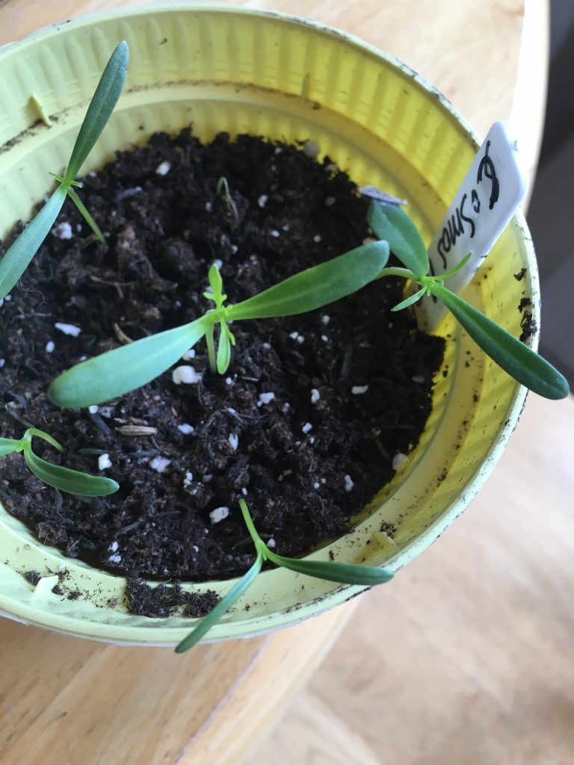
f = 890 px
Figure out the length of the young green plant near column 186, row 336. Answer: Roughly 6 cm at its longest.
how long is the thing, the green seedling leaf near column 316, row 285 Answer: close to 3 cm
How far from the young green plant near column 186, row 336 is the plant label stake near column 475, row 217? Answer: Around 6 cm, point to point.
